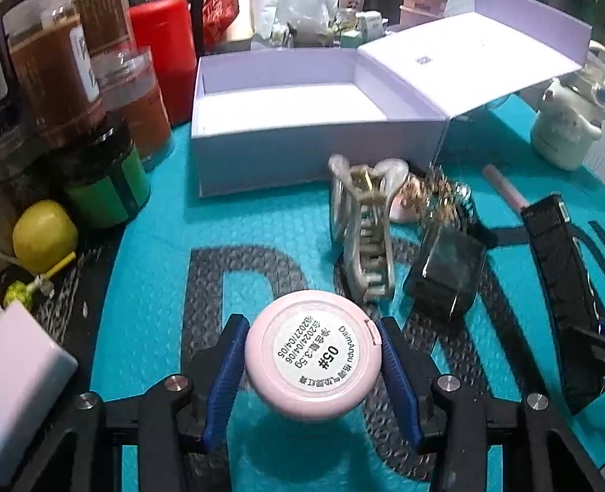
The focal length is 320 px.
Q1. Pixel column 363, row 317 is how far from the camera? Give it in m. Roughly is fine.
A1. 0.11 metres.

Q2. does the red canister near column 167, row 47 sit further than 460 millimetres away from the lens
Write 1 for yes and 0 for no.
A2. 0

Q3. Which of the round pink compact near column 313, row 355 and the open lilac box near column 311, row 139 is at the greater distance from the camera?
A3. The open lilac box.

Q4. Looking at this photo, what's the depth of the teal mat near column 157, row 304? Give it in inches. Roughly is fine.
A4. 7 inches.

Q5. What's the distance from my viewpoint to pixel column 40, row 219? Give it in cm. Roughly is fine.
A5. 17 centimetres.

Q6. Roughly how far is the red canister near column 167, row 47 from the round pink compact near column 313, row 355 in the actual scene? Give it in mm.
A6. 330 millimetres.

